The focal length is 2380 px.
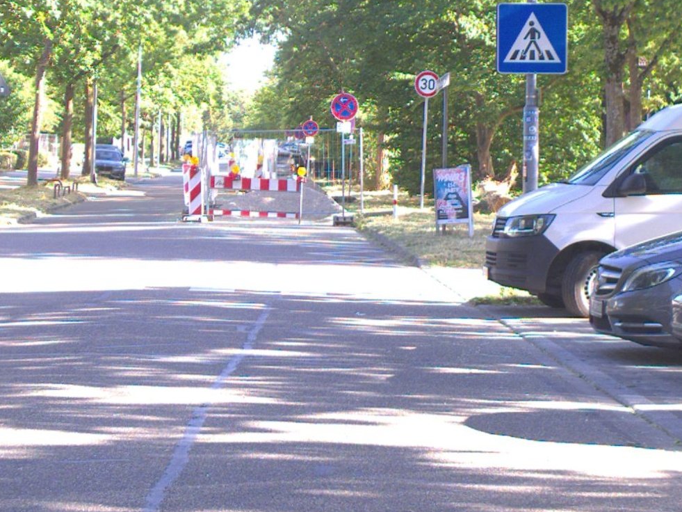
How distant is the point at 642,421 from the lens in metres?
14.1

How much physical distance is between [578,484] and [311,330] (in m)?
9.18

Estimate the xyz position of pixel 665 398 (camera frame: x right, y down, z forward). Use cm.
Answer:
(209, 91, 1540)

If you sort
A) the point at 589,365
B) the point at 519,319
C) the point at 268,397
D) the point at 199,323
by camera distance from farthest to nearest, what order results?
1. the point at 519,319
2. the point at 199,323
3. the point at 589,365
4. the point at 268,397

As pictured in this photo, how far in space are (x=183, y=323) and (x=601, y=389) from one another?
5.12 m

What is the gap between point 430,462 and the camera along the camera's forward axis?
1187 cm

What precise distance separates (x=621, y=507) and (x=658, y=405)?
4.60 m

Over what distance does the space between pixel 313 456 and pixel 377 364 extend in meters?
5.42

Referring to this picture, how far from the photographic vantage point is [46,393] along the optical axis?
1438 centimetres

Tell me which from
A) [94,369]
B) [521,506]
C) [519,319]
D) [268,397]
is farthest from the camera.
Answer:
[519,319]

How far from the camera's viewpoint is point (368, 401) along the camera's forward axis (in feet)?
48.0

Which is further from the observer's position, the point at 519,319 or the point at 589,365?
the point at 519,319

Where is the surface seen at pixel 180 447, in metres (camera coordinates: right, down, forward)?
(-0.81, 0.96, 12.02)

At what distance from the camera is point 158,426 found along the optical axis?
502 inches

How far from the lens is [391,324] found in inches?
842

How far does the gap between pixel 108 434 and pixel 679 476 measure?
299cm

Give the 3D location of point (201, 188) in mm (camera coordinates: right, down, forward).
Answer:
(-3445, -1662, 58801)

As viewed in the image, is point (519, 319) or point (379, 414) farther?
point (519, 319)

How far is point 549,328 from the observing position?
848 inches

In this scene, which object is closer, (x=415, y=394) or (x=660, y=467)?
(x=660, y=467)

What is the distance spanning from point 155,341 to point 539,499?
8232 mm

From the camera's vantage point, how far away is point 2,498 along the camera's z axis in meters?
10.1

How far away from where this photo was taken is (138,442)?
12.1 metres
